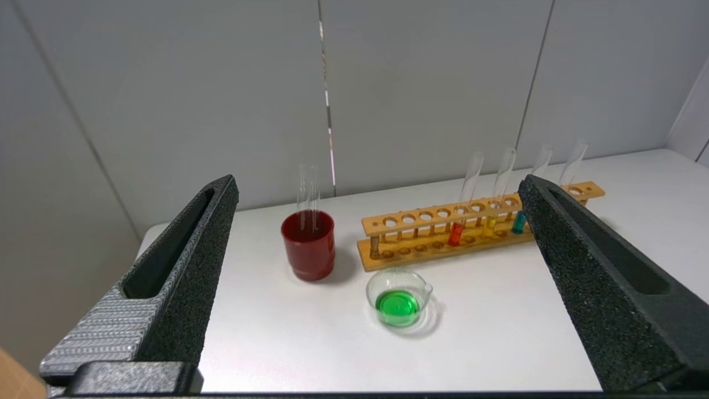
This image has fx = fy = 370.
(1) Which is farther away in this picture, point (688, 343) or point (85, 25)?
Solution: point (85, 25)
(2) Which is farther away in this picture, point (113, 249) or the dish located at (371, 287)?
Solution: point (113, 249)
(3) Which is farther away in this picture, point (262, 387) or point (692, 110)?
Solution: point (692, 110)
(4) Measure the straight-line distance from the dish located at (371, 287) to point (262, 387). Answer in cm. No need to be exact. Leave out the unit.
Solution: 20
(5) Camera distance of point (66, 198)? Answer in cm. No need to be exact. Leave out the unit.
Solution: 67
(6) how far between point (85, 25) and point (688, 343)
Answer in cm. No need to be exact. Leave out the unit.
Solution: 69
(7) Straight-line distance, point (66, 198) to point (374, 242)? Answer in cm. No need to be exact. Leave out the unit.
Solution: 58
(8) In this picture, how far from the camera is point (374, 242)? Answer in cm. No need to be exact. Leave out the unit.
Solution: 59
